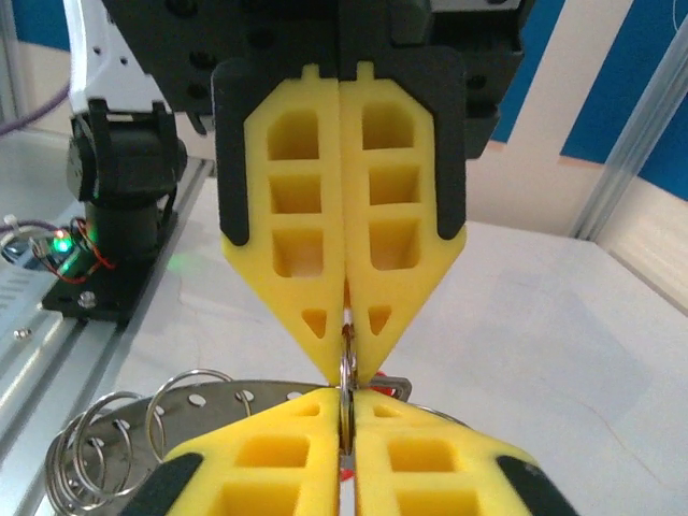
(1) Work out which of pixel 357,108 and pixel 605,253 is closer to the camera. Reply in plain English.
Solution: Looks like pixel 357,108.
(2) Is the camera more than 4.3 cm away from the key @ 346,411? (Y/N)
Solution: Y
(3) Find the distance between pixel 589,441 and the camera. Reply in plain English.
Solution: I'd say 35.2 cm.
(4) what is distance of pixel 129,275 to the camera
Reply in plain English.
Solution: The camera is 38.6 cm from pixel 129,275.
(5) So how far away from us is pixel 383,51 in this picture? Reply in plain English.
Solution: Roughly 8.5 cm.
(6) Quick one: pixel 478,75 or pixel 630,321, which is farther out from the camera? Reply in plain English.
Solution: Pixel 630,321 is the more distant one.
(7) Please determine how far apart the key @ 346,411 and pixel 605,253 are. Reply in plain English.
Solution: Straight line: 81.7 cm.
